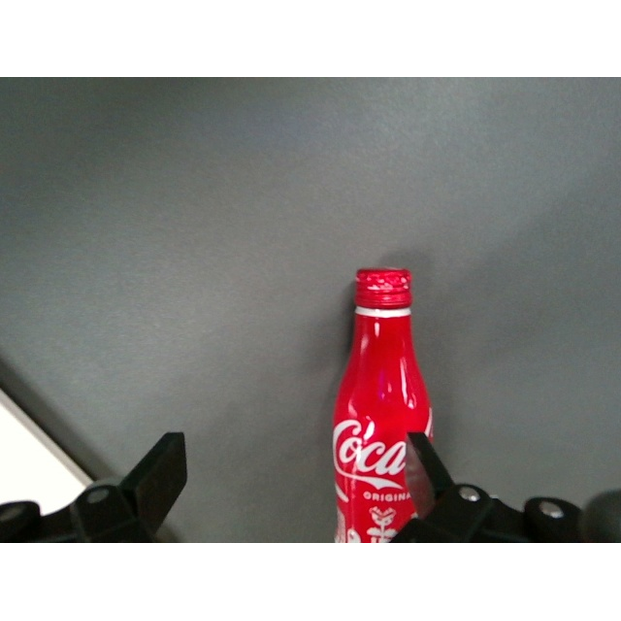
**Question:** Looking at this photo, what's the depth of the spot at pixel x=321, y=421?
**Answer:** ~229 mm.

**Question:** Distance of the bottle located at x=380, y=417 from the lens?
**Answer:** ~179 mm.

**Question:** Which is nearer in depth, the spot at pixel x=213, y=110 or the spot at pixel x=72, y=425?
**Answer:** The spot at pixel x=213, y=110.

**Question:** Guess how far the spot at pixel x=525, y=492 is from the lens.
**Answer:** ~230 mm.

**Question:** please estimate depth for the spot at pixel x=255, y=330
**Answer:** ~222 mm.

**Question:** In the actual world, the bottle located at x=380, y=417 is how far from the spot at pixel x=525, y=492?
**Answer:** ~128 mm.

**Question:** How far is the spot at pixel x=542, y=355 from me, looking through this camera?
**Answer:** ~217 mm.

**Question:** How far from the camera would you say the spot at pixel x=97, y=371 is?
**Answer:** ~230 mm.

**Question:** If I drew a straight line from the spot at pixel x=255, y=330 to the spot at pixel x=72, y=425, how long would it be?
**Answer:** ~136 mm.

